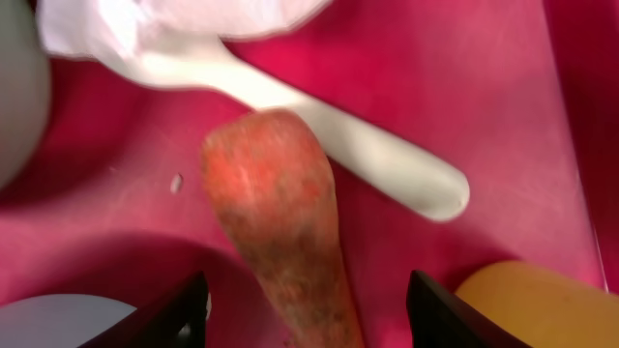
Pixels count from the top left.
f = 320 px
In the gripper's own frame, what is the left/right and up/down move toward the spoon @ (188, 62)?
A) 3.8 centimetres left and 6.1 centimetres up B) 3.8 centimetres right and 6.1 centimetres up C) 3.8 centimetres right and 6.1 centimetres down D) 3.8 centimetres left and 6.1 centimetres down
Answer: A) 3.8 centimetres left and 6.1 centimetres up
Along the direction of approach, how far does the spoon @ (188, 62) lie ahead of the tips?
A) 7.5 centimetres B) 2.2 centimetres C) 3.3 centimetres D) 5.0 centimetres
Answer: C) 3.3 centimetres
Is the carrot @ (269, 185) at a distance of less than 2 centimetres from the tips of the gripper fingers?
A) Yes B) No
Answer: B) No
